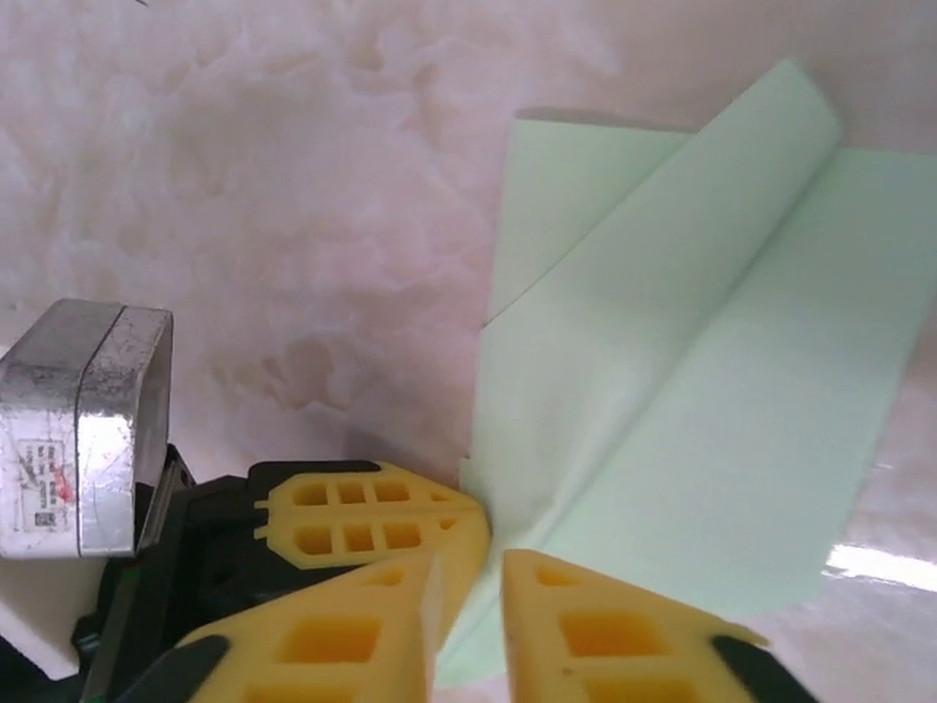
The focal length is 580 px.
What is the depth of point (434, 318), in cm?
17.1
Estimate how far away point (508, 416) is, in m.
0.17
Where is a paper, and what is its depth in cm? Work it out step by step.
Pixel: (756, 438)
Edge pixels: (482, 353), (884, 414)
Size in pixels = √((884 - 482)² + (414 - 353)²) = 407 px
Actual size ≈ 9.5 cm
Distance = focal length × actual size / size in pixels = 580 × 9.5 / 407 = 13.5 cm
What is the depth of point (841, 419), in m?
0.12
